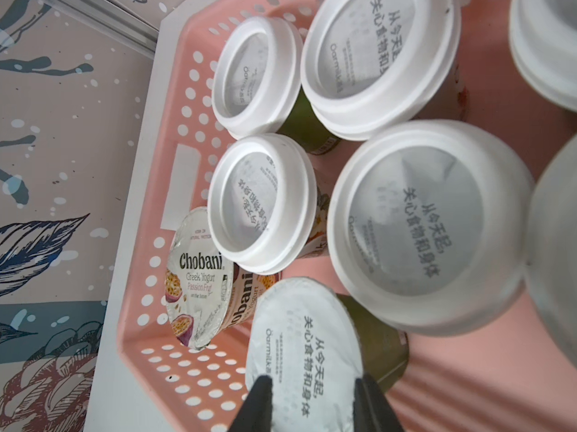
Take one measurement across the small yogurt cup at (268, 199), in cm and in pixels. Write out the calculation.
Physical size ≈ 6.9 cm
Edge pixels: (263, 274), (274, 134)
Size in pixels = √((274 − 263)² + (274 − 134)²) = 140 px
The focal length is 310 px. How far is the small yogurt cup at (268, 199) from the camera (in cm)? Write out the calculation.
Depth = focal length × physical size ÷ size in pixels = 310 × 6.9 ÷ 140 = 15.3 cm
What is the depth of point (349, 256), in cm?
11.7
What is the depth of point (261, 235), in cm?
14.9
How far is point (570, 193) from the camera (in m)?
0.07
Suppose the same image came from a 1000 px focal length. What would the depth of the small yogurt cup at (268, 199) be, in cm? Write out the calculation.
Depth = focal length × physical size ÷ size in pixels = 1000 × 6.9 ÷ 140 = 49.3 cm
